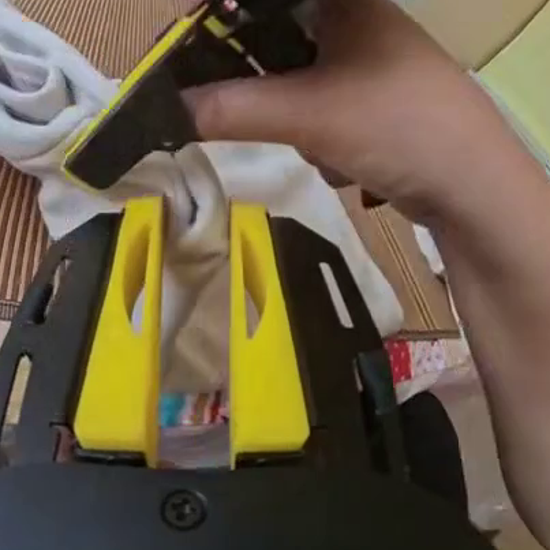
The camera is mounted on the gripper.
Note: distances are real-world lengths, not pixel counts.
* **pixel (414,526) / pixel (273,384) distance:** 3.7cm
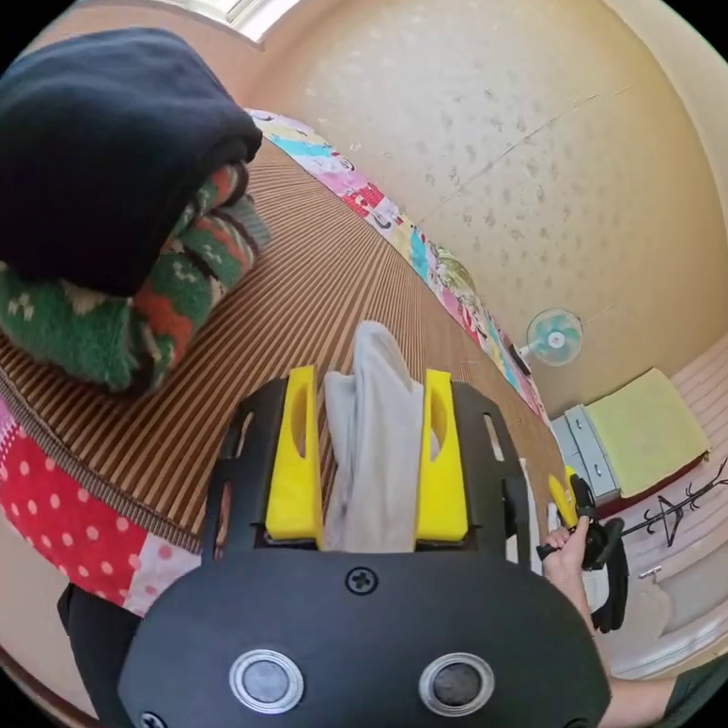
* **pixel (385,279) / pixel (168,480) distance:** 55.3cm
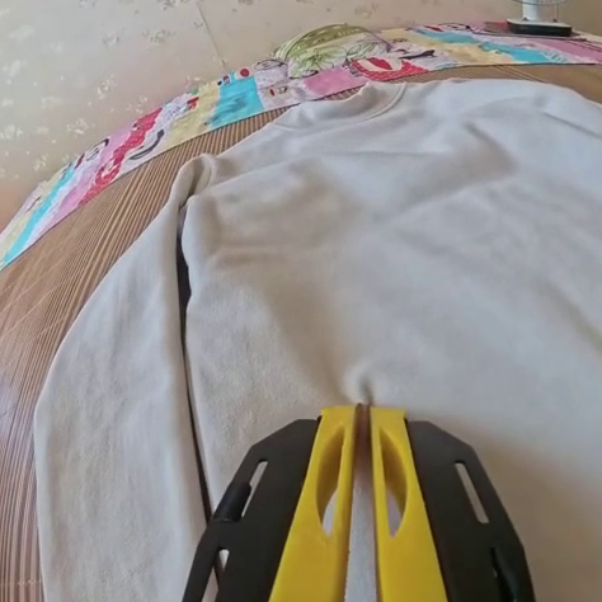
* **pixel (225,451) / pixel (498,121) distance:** 38.6cm
